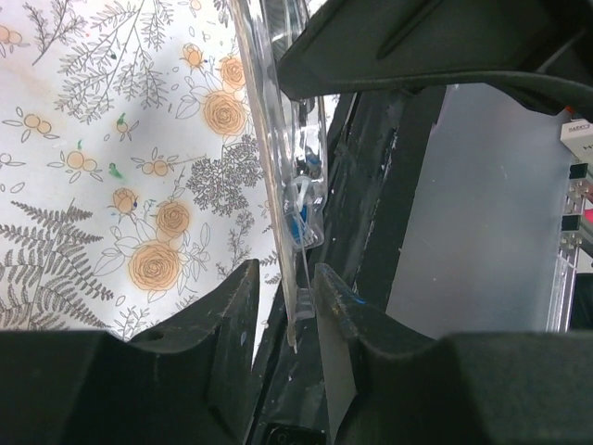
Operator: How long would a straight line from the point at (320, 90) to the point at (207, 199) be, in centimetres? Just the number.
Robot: 20.9
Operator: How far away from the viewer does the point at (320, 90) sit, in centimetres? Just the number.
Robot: 12.6
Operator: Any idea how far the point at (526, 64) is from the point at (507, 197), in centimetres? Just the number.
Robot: 52.4
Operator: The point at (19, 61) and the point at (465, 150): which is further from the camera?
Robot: point at (465, 150)
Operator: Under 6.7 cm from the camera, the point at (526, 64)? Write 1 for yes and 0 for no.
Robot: 0
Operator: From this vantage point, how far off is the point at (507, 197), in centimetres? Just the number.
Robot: 56.8
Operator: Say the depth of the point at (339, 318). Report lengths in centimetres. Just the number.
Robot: 9.1
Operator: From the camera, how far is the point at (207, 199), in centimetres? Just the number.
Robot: 31.7
